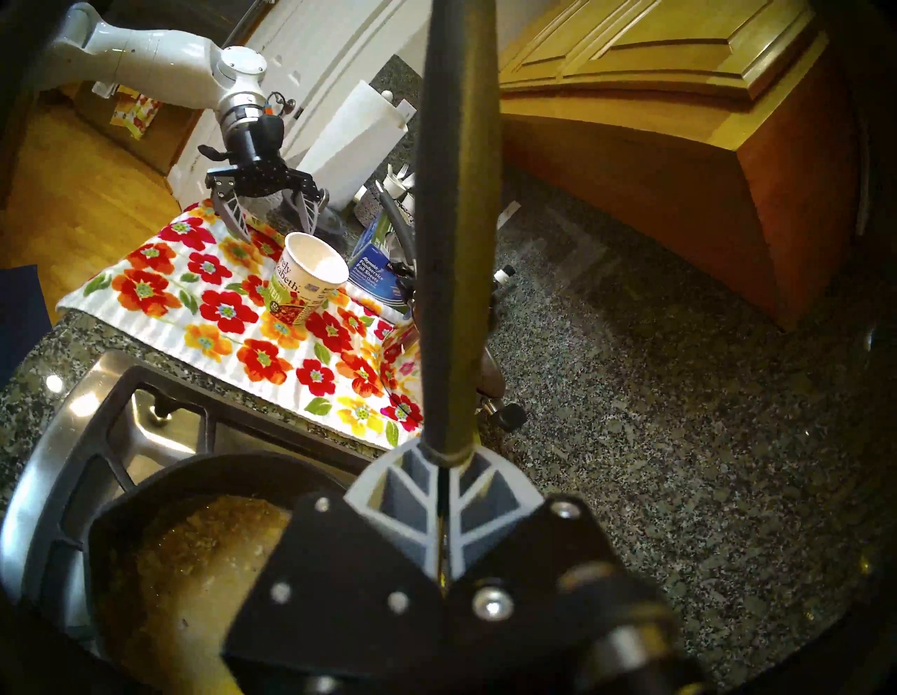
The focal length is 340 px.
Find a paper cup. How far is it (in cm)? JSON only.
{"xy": [309, 283], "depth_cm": 40.3}
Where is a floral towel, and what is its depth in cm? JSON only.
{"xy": [188, 293], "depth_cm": 34.8}
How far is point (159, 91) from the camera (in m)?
0.361
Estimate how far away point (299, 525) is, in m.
0.070
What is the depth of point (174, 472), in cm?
13.4
